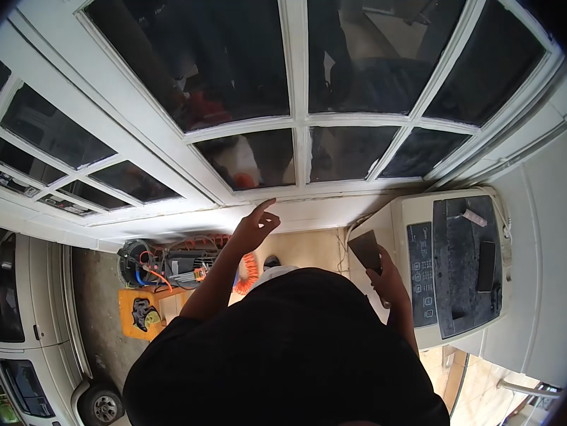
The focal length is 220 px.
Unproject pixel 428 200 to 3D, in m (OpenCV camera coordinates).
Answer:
(0.449, -0.042, 0.566)

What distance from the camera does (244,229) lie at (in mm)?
475

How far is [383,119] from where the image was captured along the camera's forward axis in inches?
14.14

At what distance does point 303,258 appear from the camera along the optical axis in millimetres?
1377

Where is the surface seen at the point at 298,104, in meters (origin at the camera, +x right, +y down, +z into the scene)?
(0.025, -0.173, 0.321)

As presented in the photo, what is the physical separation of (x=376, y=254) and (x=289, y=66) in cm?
44.1

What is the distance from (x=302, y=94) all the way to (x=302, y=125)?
7.9 cm

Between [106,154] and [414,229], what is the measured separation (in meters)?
0.835

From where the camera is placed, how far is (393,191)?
73.5 centimetres

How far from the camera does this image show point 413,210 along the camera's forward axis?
582 millimetres

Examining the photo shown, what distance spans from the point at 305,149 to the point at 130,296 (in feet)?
3.600

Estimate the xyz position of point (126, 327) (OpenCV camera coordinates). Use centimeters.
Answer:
(-84.7, 61.8, 83.6)

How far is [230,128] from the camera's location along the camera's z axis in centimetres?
36.9

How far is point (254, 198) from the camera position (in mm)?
750

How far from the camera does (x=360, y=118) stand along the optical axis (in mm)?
361

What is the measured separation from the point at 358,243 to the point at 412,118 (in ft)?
1.040

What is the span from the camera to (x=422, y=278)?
53.1 centimetres

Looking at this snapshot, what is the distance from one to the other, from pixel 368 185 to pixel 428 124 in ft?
1.196
